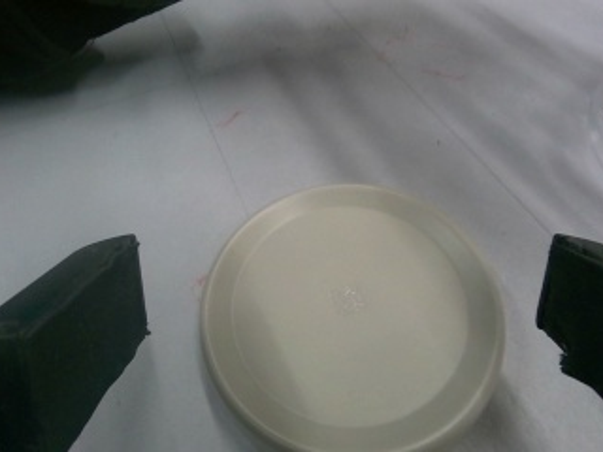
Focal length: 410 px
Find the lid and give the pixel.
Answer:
x=355, y=311
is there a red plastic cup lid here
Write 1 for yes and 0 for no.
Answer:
0
